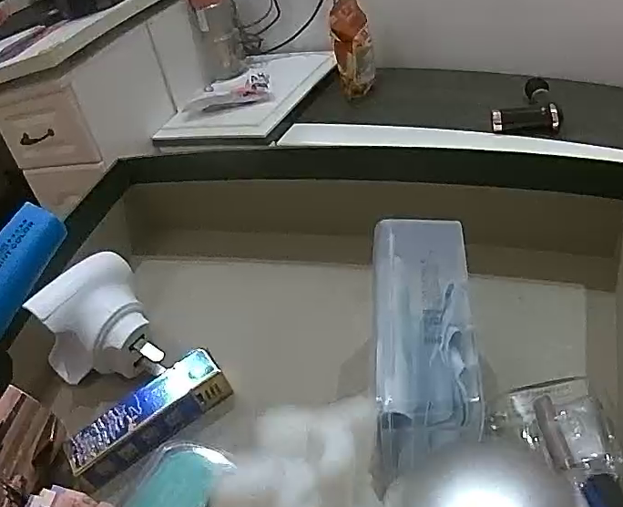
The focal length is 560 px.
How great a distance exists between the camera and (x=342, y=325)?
25.3 centimetres

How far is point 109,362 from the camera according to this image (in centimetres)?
24.5

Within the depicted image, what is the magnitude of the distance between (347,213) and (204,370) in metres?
0.108

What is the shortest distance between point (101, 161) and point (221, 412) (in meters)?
0.958

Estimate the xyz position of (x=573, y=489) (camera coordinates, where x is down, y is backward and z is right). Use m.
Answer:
(0.042, -0.086, 0.046)

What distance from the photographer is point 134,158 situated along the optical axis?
12.44 inches

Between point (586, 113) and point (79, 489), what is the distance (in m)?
1.033

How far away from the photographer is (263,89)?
115.0cm

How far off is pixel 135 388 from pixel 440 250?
0.158 m

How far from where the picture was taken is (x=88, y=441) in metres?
0.217

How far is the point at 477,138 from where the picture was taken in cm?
94.5

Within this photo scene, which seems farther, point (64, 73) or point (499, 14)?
point (499, 14)

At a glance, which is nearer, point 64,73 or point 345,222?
point 345,222

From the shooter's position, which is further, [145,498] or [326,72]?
[326,72]

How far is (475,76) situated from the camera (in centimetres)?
114.6

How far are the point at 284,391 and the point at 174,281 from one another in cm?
10.7

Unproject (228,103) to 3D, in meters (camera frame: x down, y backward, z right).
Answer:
(-0.325, -1.183, -0.186)

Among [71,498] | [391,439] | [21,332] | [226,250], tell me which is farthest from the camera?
[226,250]

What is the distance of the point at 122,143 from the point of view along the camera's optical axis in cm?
111.6

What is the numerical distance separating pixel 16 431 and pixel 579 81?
3.922 feet

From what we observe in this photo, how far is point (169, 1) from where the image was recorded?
1.164 metres

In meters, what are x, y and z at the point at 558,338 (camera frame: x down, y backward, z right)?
(0.035, -0.220, 0.104)

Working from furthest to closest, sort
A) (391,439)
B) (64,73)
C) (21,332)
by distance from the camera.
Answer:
(64,73), (21,332), (391,439)
